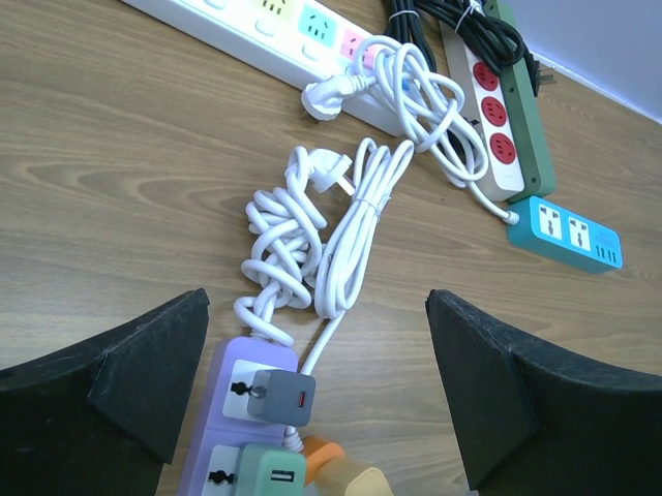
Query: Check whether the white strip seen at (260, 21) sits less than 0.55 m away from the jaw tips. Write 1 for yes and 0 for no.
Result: 1
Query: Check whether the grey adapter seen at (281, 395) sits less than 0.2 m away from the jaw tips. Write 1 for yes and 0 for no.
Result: 1
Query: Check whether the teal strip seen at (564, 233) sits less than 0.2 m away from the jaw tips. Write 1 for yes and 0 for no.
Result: 0
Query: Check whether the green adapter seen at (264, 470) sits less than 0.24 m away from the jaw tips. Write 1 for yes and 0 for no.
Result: 1
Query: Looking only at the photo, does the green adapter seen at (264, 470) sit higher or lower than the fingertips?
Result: lower
